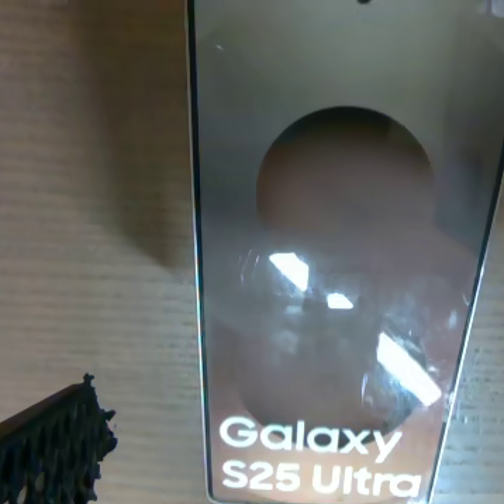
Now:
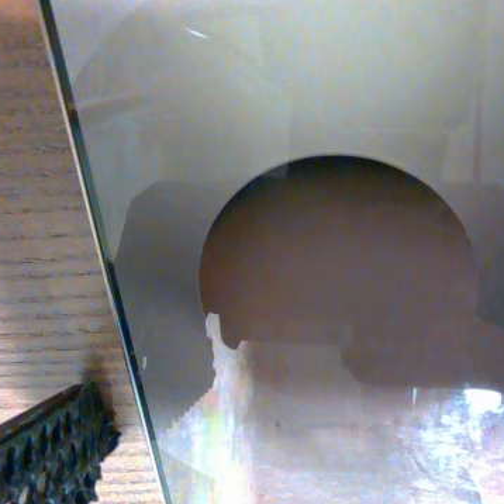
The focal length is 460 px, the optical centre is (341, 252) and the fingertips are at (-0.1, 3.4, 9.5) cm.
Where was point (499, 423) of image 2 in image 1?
[440, 305]
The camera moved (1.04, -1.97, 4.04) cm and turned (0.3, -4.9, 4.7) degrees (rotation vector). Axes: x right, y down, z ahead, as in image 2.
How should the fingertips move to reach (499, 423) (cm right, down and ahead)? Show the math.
Same point in image 1: (440, 305)
Lens distortion: small
Corrected for the turn = (440, 305) rotated by (-0.3, 4.9, -4.7) degrees = (486, 299)
Shift in y = 299 - 423 = -124 px
Pixels from centre = 299 - 252 = 47 px
Depth = (focal length * move down - pixels from centre * move ahead) / shift = (460 * (-1.97) - 47 * 4.04) / (-124) = (-906.2 - 189.88) / (-124) = -1096.08 / (-124) = 8.8 cm
Right of the camera = (x - centre x) * depth / focal length = (499 - 341) * 8.8 / 460 = 3.0 cm
Down from the camera = (y - centre y) * depth / focal length = (423 - 252) * 8.8 / 460 = 3.3 cm
Offset = (right, down, depth) - fingertips = (3.0, 3.3, 8.8) - (-0.1, 3.4, 9.5) = (3.1, -0.1, -0.7) cm
Would closing now pinch that exact spot? maybe
